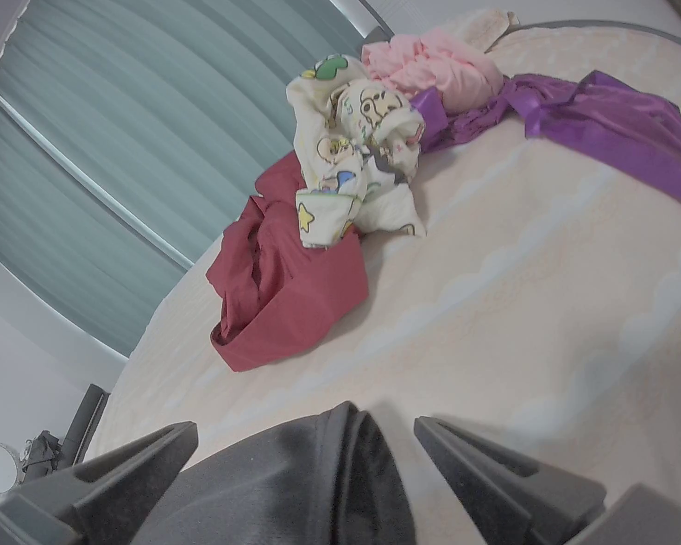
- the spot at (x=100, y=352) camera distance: 1.57 meters
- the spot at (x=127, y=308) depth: 1.56 meters
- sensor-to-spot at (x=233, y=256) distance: 0.23 meters
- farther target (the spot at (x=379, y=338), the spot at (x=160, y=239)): the spot at (x=160, y=239)
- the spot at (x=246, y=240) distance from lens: 0.26 meters
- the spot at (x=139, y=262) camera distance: 1.41 meters
